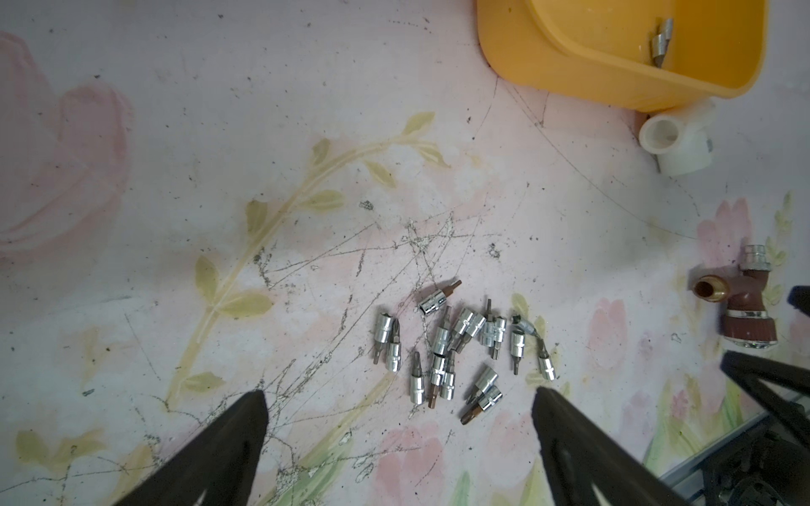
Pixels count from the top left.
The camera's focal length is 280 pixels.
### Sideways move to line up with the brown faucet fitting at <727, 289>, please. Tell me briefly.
Estimate: 0.336 m to the right.

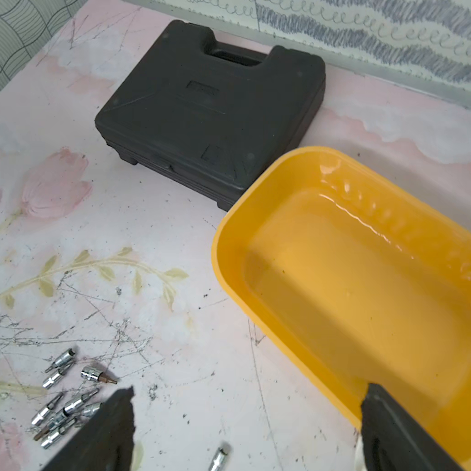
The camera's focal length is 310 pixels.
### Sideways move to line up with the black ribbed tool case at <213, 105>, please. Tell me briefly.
Estimate: 0.038 m to the left.

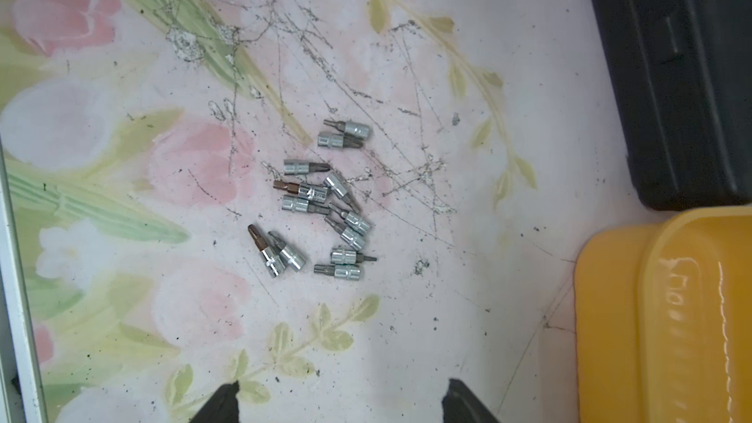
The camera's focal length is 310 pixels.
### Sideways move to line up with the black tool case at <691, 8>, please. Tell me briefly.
Estimate: 0.228 m to the right.

